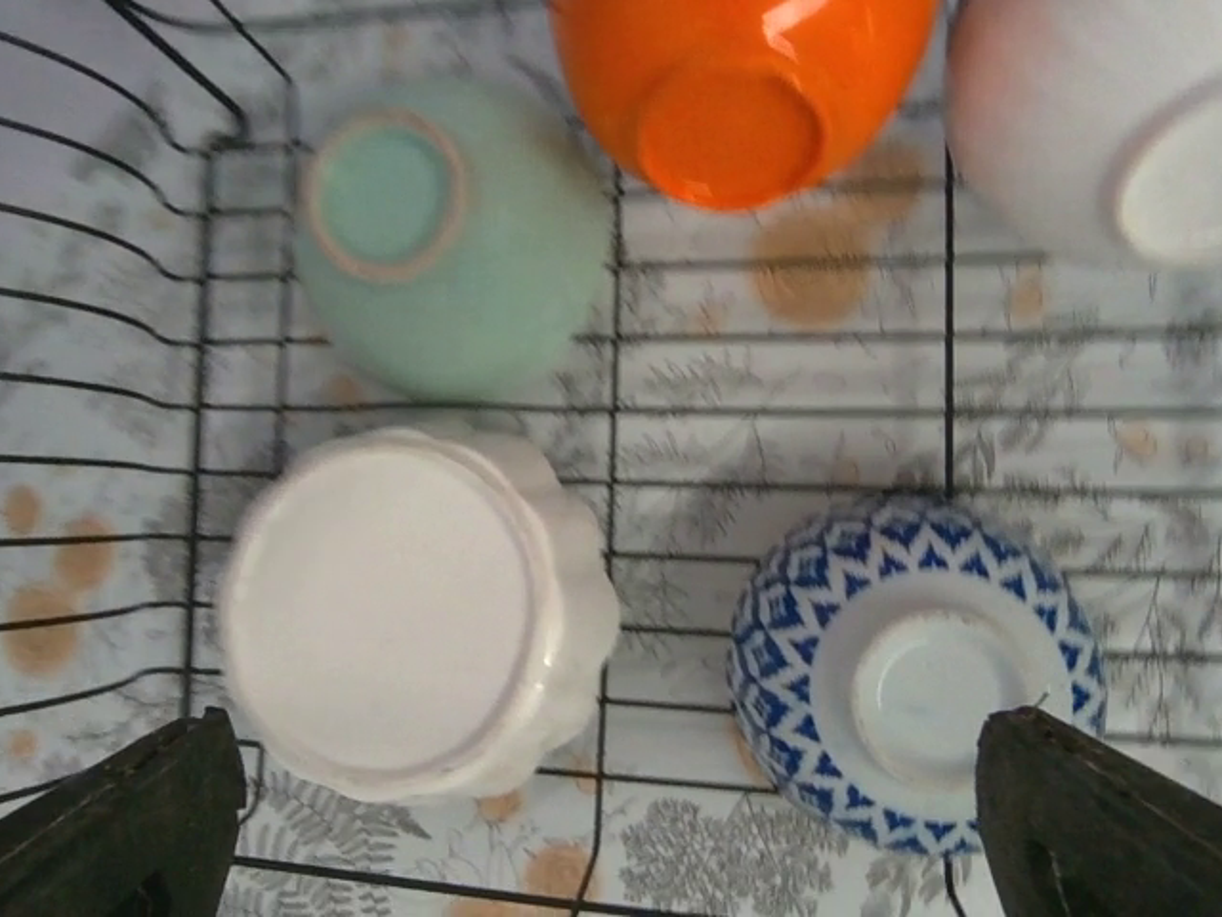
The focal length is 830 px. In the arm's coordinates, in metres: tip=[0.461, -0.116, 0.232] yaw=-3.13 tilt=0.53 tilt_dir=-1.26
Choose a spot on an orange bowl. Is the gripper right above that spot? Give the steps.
Orange bowl: at (737, 94)
Where the gripper would land: (705, 586)
Offset right in the picture ≈ 0.018 m
Offset up in the picture ≈ 0.138 m
Picture right, in the arm's axes = (cos(yaw), sin(yaw)) = (cos(-3.13), sin(-3.13)) = (-1.000, -0.012)
Picture up, in the arm's axes = (-sin(yaw), cos(yaw)) = (0.012, -1.000)
Move = offset right · picture right + offset up · picture up = 0.018 · (-1.000, -0.012) + 0.138 · (0.012, -1.000) = (-0.016, -0.138) m
New position = tip + move = (0.461, -0.116) + (-0.016, -0.138) = (0.445, -0.254) m
Length of the move = √((-0.016)² + (-0.138)²) = 0.139 m
Lined up (within 0.02 m)? 0.139 ≥ 0.02, so no
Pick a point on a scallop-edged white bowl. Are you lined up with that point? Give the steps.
Scallop-edged white bowl: at (419, 600)
Where the gripper would land: (705, 586)
Offset right in the picture ≈ -0.086 m
Offset up in the picture ≈ 0.001 m
Picture right, in the arm's axes = (cos(yaw), sin(yaw)) = (cos(-3.13), sin(-3.13)) = (-1.000, -0.012)
Picture up, in the arm's axes = (-sin(yaw), cos(yaw)) = (0.012, -1.000)
Move = offset right · picture right + offset up · picture up = -0.086 · (-1.000, -0.012) + 0.001 · (0.012, -1.000) = (0.086, 0.000) m
New position = tip + move = (0.461, -0.116) + (0.086, 0.000) = (0.547, -0.116) m
Length of the move = √(0.086² + 0.000²) = 0.086 m
Lined up (within 0.02 m)? 0.086 ≥ 0.02, so no
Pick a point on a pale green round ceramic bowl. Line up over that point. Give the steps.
Pale green round ceramic bowl: at (451, 199)
Where the gripper would land: (705, 586)
Offset right in the picture ≈ -0.069 m
Offset up in the picture ≈ 0.123 m
Picture right, in the arm's axes = (cos(yaw), sin(yaw)) = (cos(-3.13), sin(-3.13)) = (-1.000, -0.012)
Picture up, in the arm's axes = (-sin(yaw), cos(yaw)) = (0.012, -1.000)
Move = offset right · picture right + offset up · picture up = -0.069 · (-1.000, -0.012) + 0.123 · (0.012, -1.000) = (0.070, -0.122) m
New position = tip + move = (0.461, -0.116) + (0.070, -0.122) = (0.531, -0.238) m
Length of the move = √(0.070² + (-0.122)²) = 0.141 m
Lined up already (within 0.02 m)? 0.141 ≥ 0.02, so no
